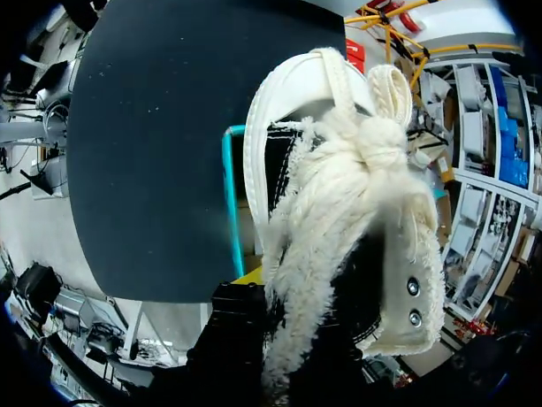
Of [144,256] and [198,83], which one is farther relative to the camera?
[144,256]

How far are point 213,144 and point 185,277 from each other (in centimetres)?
30.7

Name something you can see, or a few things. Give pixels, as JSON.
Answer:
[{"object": "sneaker", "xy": [347, 210]}]

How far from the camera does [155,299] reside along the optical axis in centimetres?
38.0

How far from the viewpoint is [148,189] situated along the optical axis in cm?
31.3

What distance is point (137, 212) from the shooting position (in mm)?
317

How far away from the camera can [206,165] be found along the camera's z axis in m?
0.336

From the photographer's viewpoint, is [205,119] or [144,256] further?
[144,256]

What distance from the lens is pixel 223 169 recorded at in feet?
1.142

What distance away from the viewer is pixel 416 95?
1.243 meters

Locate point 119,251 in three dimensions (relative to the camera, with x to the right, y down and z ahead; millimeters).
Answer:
(-355, 115, 322)

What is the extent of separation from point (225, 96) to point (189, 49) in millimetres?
142

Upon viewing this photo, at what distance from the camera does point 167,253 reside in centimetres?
36.0

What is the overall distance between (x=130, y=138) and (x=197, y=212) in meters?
0.209

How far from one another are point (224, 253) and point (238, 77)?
372 millimetres

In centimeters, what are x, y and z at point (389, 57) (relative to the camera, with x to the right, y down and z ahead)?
(112.0, -139.5, 109.4)

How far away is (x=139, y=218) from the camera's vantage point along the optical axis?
1.053 ft
